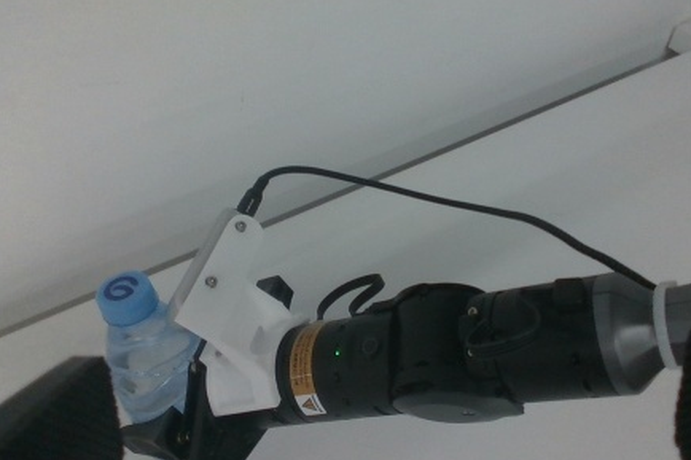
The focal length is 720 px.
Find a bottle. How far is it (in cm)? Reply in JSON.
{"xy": [150, 346], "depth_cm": 42.7}
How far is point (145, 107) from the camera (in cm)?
59.5
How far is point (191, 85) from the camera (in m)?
0.606
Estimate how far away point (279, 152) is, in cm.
71.3
